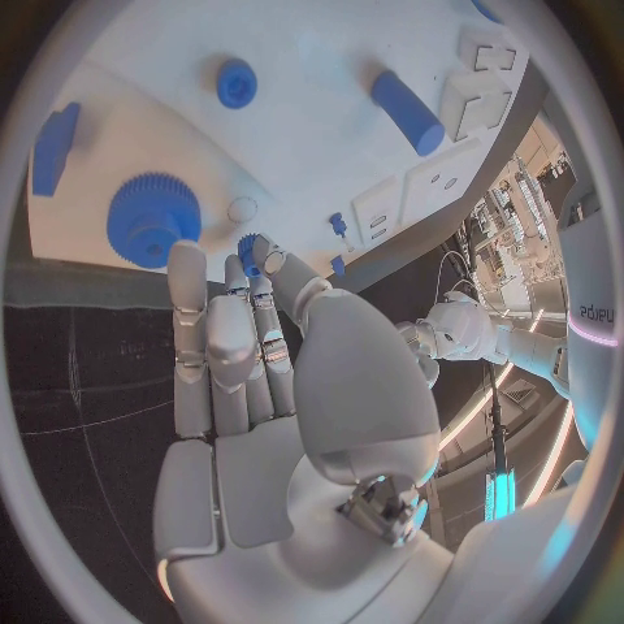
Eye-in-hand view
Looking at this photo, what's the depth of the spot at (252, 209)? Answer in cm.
12.3

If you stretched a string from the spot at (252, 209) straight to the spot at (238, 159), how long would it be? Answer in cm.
4.9

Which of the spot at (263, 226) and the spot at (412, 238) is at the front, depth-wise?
spot at (263, 226)

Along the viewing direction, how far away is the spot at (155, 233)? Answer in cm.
7.0

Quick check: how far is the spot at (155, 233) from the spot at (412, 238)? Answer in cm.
44.3

